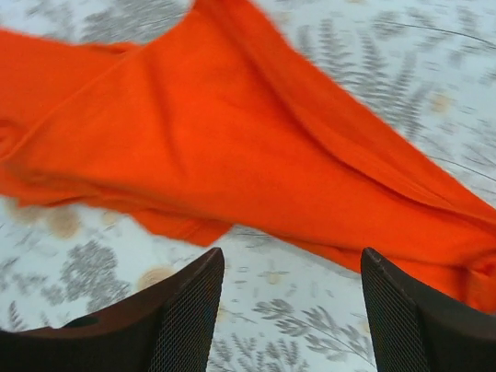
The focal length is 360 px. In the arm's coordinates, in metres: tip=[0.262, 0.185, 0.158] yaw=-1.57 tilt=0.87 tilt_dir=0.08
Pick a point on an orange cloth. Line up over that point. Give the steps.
Orange cloth: at (203, 130)
Spot straight below the gripper: (309, 233)
Error right in the picture ~ -0.077 m
Error up in the picture ~ 0.077 m
Picture right, in the arm's axes = (cos(yaw), sin(yaw)) = (cos(-1.57), sin(-1.57)) = (0.001, -1.000)
Picture up, in the arm's axes = (-sin(yaw), cos(yaw)) = (1.000, 0.001)
Move = error right * picture right + error up * picture up = -0.077 * (0.001, -1.000) + 0.077 * (1.000, 0.001) = (0.077, 0.077) m
Target = tip + move = (0.262, 0.185) + (0.077, 0.077) = (0.339, 0.262) m
Length of the move = sqrt(0.077**2 + 0.077**2) = 0.109 m
Lined up before moving (within 0.02 m)? 0.109 >= 0.02, so no
